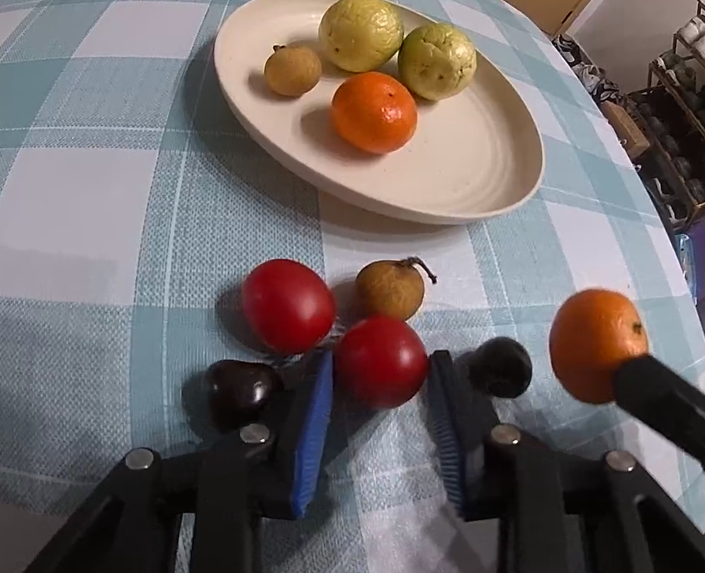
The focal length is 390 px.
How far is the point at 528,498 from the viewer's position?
5.9 centimetres

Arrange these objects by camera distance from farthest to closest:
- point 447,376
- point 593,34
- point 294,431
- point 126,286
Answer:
point 593,34 > point 126,286 > point 447,376 > point 294,431

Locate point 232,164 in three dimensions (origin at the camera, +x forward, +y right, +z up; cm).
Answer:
(18.5, -6.2, 6.1)

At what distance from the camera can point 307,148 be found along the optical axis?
0.652 feet

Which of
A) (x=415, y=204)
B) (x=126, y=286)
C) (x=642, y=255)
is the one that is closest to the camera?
(x=126, y=286)

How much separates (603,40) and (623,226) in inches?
103.51

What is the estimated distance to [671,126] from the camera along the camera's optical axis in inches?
52.07

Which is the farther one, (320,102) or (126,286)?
(320,102)

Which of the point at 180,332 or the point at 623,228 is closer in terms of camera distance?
the point at 180,332

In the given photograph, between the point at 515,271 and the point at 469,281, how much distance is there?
0.04 m

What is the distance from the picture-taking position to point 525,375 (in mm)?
164

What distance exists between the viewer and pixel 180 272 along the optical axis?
6.11 inches

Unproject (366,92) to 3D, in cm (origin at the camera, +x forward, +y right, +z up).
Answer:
(18.2, 0.6, 9.9)

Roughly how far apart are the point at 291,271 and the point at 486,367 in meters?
0.10

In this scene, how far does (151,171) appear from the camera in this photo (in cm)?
16.7

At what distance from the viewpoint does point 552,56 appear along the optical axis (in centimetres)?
44.2

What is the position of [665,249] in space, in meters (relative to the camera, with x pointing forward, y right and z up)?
(0.322, 0.342, 0.034)

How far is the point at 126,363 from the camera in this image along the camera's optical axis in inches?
5.22

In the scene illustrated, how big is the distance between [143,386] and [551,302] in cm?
22.6

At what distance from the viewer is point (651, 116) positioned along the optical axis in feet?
4.49

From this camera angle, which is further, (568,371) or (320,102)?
(320,102)

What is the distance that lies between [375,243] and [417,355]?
0.264 feet

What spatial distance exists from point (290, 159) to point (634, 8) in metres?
2.86
